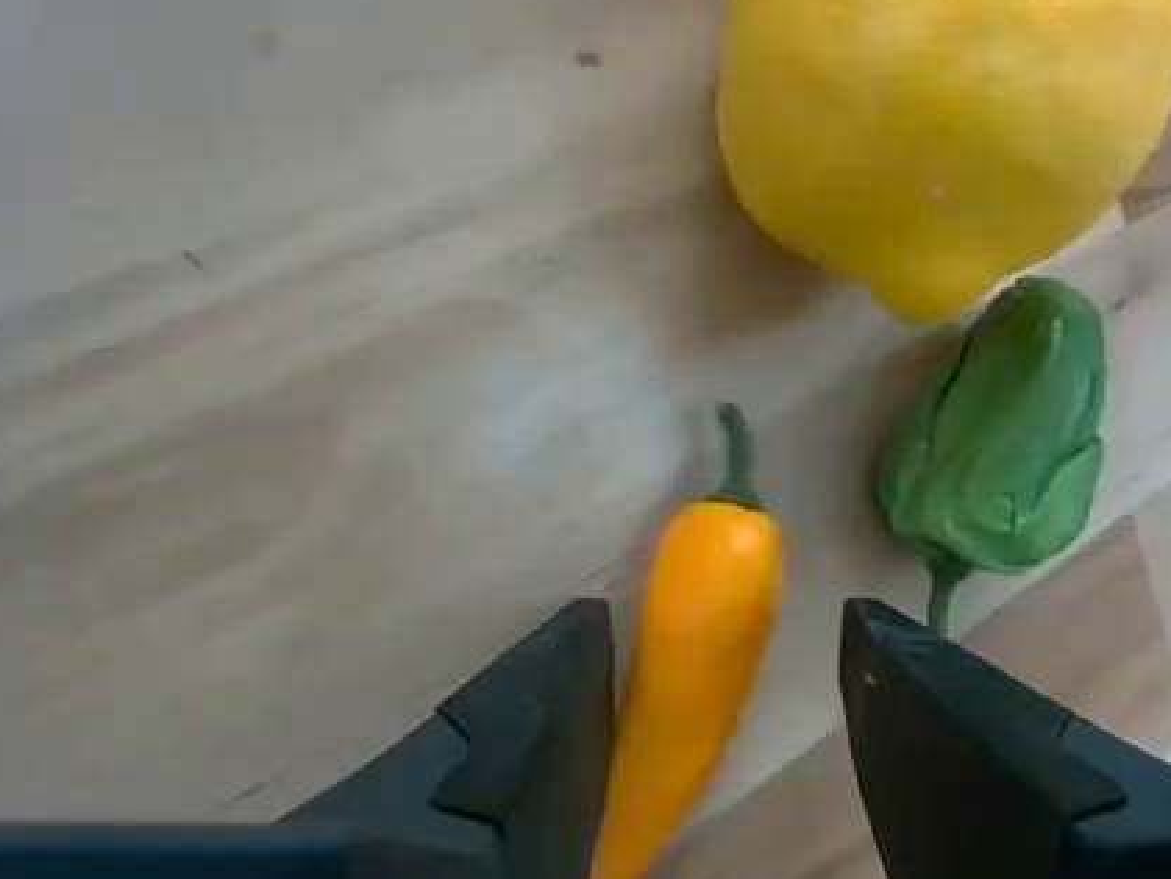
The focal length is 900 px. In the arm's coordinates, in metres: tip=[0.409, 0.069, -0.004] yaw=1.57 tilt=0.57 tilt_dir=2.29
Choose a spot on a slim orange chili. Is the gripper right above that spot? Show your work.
Slim orange chili: at (682, 680)
Spot straight below the gripper: (736, 646)
Gap right in the image ≈ -0.009 m
Gap up in the image ≈ -0.002 m
Image right, in the arm's axes = (cos(yaw), sin(yaw)) = (cos(1.57), sin(1.57)) = (0.001, 1.000)
Image up, in the arm's axes = (-sin(yaw), cos(yaw)) = (-1.000, 0.001)
Move = gap right × image right + gap up × image up = -0.009 × (0.001, 1.000) + (-0.002) × (-1.000, 0.001) = (0.002, -0.009) m
New position = tip + move = (0.409, 0.069) + (0.002, -0.009) = (0.411, 0.060) m
Length of the move = √(0.002² + (-0.009)²) = 0.009 m
Lined up (within 0.02 m)? 0.009 < 0.02, so yes
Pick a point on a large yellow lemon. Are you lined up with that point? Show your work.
Large yellow lemon: at (955, 107)
Spot straight below the gripper: (736, 646)
Gap right in the image ≈ 0.003 m
Gap up in the image ≈ 0.053 m
Image right, in the arm's axes = (cos(yaw), sin(yaw)) = (cos(1.57), sin(1.57)) = (0.001, 1.000)
Image up, in the arm's axes = (-sin(yaw), cos(yaw)) = (-1.000, 0.001)
Move = gap right × image right + gap up × image up = 0.003 × (0.001, 1.000) + 0.053 × (-1.000, 0.001) = (-0.053, 0.003) m
New position = tip + move = (0.409, 0.069) + (-0.053, 0.003) = (0.356, 0.072) m
Length of the move = √((-0.053)² + 0.003²) = 0.053 m
Lined up (within 0.02 m)? 0.053 ≥ 0.02, so no
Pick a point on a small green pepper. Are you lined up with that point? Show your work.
Small green pepper: at (1002, 440)
Spot straight below the gripper: (736, 646)
Gap right in the image ≈ 0.033 m
Gap up in the image ≈ 0.025 m
Image right, in the arm's axes = (cos(yaw), sin(yaw)) = (cos(1.57), sin(1.57)) = (0.001, 1.000)
Image up, in the arm's axes = (-sin(yaw), cos(yaw)) = (-1.000, 0.001)
Move = gap right × image right + gap up × image up = 0.033 × (0.001, 1.000) + 0.025 × (-1.000, 0.001) = (-0.025, 0.033) m
New position = tip + move = (0.409, 0.069) + (-0.025, 0.033) = (0.384, 0.102) m
Length of the move = √((-0.025)² + 0.033²) = 0.041 m
Lined up (within 0.02 m)? 0.041 ≥ 0.02, so no
